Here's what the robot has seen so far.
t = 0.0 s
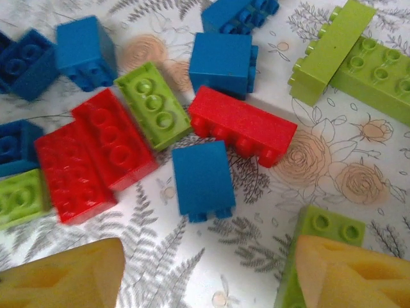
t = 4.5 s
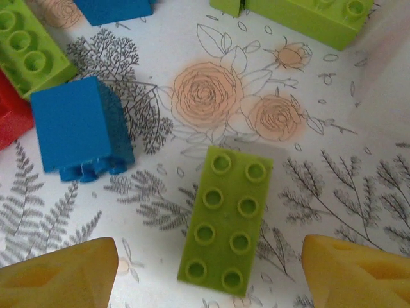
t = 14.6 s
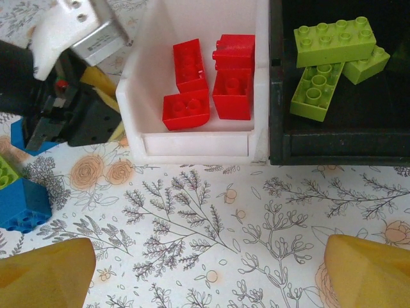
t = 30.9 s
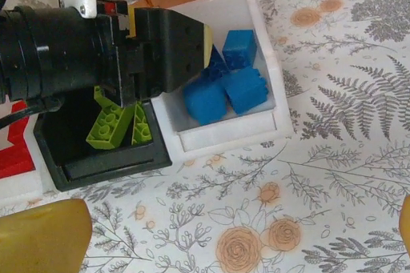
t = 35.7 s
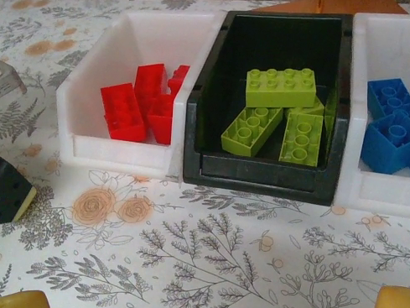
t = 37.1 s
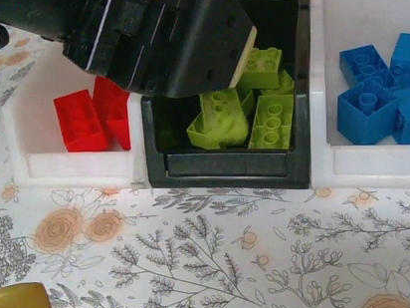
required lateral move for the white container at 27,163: Left.
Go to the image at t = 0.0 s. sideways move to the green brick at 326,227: Right: 6.4 cm.
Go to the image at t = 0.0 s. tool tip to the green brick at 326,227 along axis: 3.5 cm.
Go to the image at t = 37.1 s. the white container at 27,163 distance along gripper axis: 21.5 cm.
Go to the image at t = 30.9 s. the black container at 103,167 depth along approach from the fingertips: 17.9 cm.
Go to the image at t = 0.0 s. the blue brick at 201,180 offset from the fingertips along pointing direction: 5.2 cm.
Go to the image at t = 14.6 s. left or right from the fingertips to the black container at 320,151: Right.
